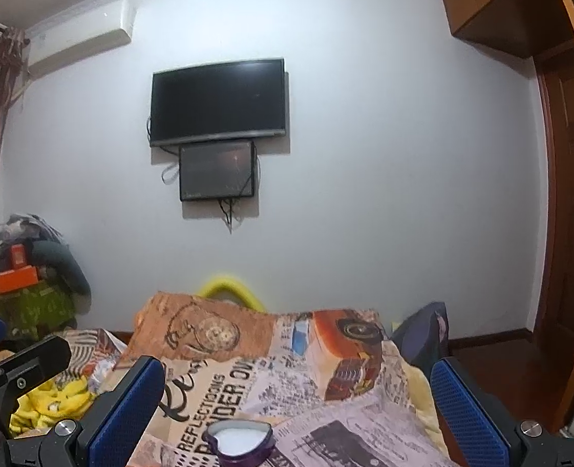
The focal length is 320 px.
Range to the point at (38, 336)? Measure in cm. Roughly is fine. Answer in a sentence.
The distance from the camera to the point at (38, 336) is 109 cm.
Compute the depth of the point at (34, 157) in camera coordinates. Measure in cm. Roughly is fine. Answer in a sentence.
The point at (34, 157) has a depth from the camera of 161 cm.
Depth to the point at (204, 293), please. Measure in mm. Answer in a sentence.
In camera coordinates, the point at (204, 293) has a depth of 1670 mm.
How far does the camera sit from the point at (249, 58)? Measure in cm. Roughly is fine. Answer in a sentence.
The camera sees the point at (249, 58) at a depth of 159 cm.
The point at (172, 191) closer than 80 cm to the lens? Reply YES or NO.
NO
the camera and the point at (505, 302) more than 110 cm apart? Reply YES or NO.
YES
